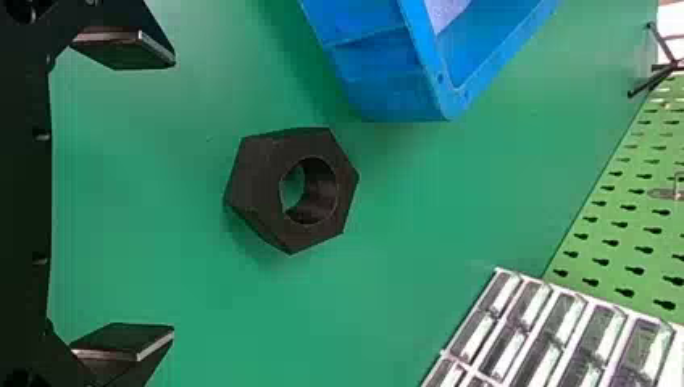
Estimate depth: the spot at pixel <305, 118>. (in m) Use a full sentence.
The z-distance from the camera to the spot at pixel <305, 118> is 0.301 m.
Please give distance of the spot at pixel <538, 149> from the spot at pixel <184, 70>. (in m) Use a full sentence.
Between the spot at pixel <538, 149> and the spot at pixel <184, 70>, the distance is 0.545 m.
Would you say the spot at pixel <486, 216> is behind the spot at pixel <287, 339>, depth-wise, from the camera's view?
yes
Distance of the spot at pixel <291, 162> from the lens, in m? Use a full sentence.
The estimated depth of the spot at pixel <291, 162> from the camera is 0.244 m.
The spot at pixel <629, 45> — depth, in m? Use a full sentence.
The estimated depth of the spot at pixel <629, 45> from the camera is 0.763 m.
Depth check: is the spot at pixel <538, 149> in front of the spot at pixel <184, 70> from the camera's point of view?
no
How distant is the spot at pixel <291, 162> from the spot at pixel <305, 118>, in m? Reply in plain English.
Straight-line distance, the spot at pixel <305, 118> to the spot at pixel <291, 162>: 0.072 m.
